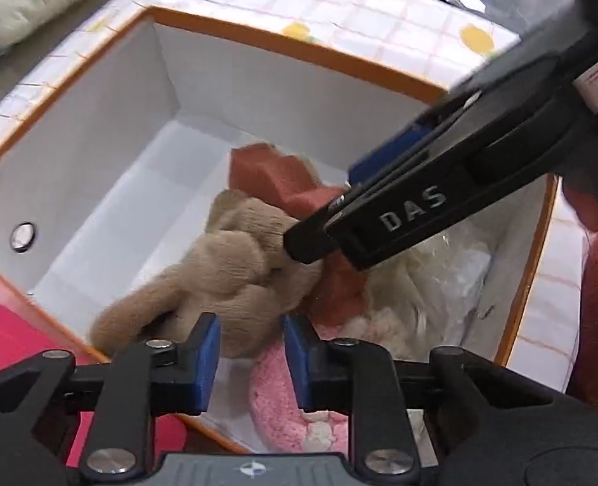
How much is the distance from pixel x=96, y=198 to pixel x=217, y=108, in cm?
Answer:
12.6 cm
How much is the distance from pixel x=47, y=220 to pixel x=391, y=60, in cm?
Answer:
34.4 cm
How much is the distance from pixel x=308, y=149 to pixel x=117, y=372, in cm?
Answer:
30.2 cm
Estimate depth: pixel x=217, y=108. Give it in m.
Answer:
0.382 m
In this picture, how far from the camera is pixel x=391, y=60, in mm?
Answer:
435 mm
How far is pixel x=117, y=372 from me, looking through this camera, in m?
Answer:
0.086 m
